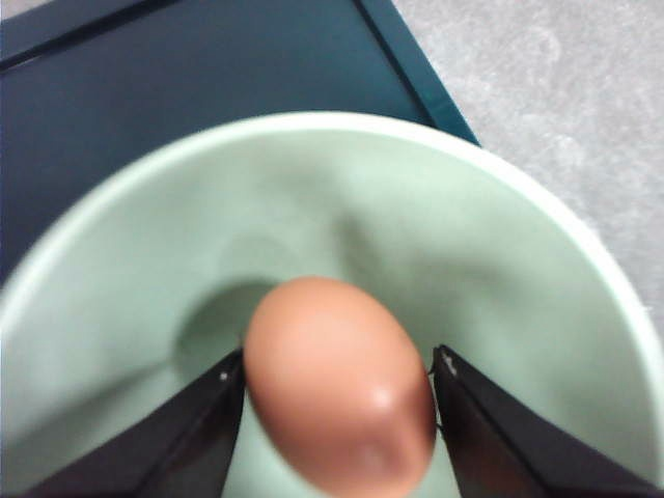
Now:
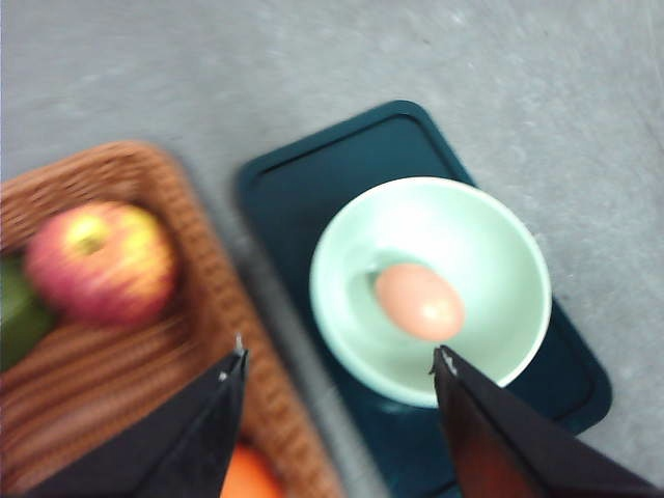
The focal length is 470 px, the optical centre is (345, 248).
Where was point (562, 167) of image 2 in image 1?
[632, 73]
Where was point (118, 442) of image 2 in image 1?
on the gripper
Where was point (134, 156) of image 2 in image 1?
out of view
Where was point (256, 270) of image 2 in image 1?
out of view
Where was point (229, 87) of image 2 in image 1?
out of view
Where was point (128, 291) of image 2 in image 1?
out of view
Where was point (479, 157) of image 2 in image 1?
[468, 50]
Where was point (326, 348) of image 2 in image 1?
out of view
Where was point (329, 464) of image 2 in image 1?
out of view
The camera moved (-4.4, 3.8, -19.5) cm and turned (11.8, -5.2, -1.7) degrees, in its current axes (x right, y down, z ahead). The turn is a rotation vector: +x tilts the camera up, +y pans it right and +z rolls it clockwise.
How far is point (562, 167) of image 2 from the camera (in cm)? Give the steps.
Match in image 1: (632, 73)
Lens distortion: small
Corrected for the turn = (632, 73) rotated by (-11.8, 5.2, 1.7) degrees = (681, 179)
Parallax in x = 681 - 562 = 119 px
Pixels from centre = 681 - 345 = 336 px
Depth = (focal length * move right - pixels from centre * move ahead) / parallax = (470 * (-4.4) - 336 * (-19.5)) / 119 = (-2068 - (-6552)) / 119 = 4484 / 119 = 37.7 cm
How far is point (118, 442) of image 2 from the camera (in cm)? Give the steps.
Match in image 1: it moves with the camera, so can't triangulate
Depth: about 8.2 cm
